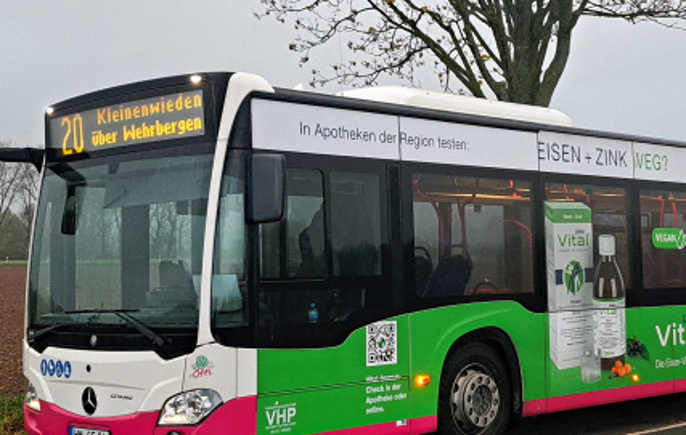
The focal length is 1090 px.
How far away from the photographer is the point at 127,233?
7878mm

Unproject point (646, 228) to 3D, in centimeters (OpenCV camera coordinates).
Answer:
(307, 11, 1089)

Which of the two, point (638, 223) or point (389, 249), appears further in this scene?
point (638, 223)

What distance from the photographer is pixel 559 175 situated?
10048 millimetres

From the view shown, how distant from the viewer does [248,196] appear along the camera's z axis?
23.3ft

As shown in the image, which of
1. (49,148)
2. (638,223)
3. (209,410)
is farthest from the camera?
(638,223)

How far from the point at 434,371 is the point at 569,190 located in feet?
8.34

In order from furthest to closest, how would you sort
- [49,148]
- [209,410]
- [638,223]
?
[638,223] → [49,148] → [209,410]

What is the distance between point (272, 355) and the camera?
757 cm

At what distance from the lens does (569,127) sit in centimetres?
1029

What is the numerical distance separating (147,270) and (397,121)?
2377mm

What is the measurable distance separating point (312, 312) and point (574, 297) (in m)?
3.16

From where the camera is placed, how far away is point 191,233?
7464mm

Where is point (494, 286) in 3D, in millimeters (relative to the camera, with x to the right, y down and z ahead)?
(1289, 586, 9237)

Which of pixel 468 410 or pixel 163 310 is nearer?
pixel 163 310

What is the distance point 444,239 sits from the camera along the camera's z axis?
8.84 m

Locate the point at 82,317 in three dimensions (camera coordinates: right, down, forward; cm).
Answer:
(-187, 71, 794)

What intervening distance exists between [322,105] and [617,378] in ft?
14.1

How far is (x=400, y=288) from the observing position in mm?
8434

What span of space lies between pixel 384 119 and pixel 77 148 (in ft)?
7.87

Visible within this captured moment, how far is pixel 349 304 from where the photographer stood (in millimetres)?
8079

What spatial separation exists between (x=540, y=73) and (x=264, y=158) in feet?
30.0

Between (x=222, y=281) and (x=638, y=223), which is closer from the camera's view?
(x=222, y=281)
